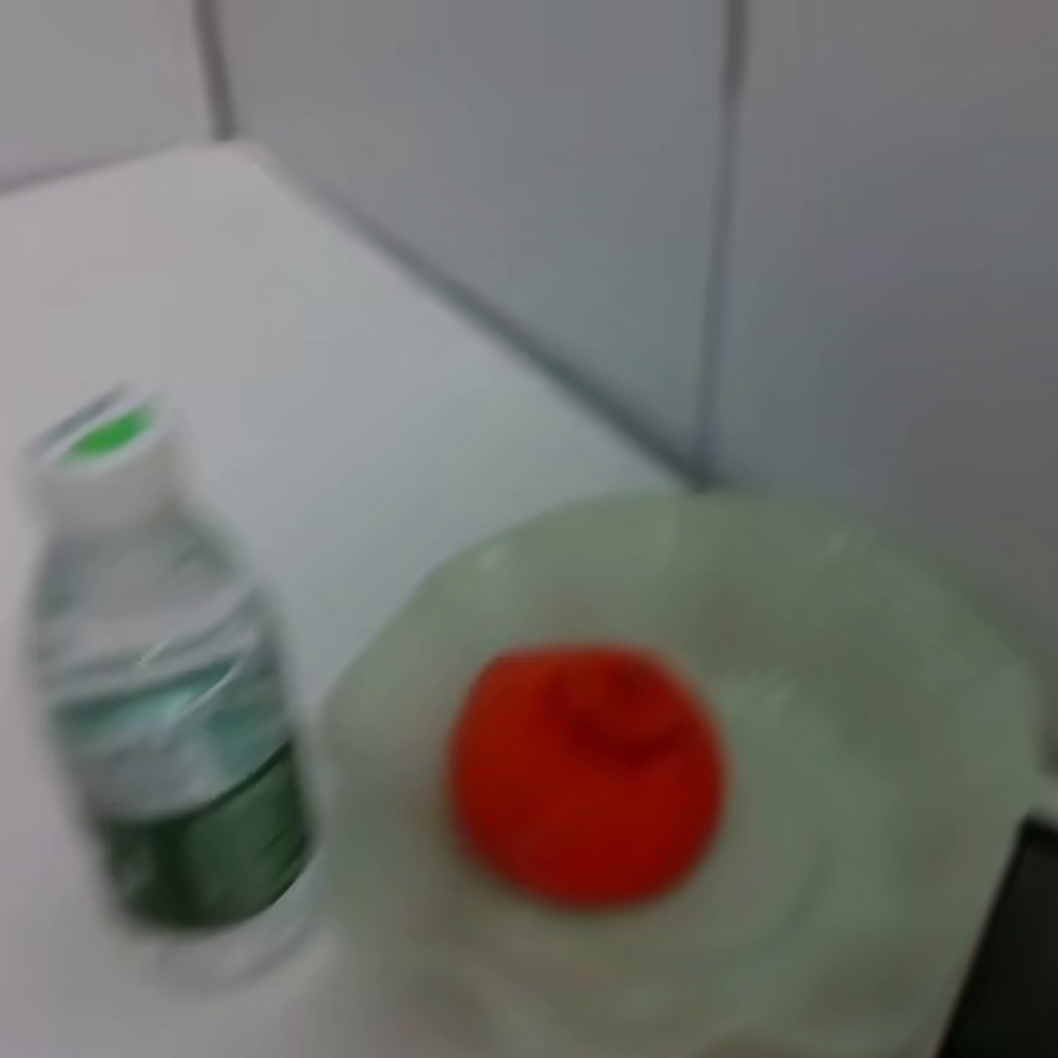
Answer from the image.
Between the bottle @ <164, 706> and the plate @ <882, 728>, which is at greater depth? The plate is more distant.
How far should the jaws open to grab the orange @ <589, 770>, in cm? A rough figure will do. Around 8 cm, I'd say.
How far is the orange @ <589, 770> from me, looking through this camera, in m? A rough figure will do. It's 0.39 m away.
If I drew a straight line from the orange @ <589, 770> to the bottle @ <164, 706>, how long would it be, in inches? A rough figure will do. Best guess: 5 in.
